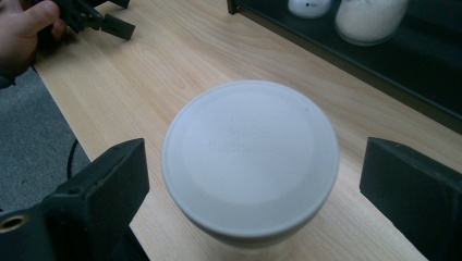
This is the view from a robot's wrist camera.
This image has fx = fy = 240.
- What distance separates the jar from the camera?
1) 13.4 cm 2) 7.1 cm
- 2
- Before I pick it up, is the jar wider than 2.3 cm?
1) Yes 2) No
- 1
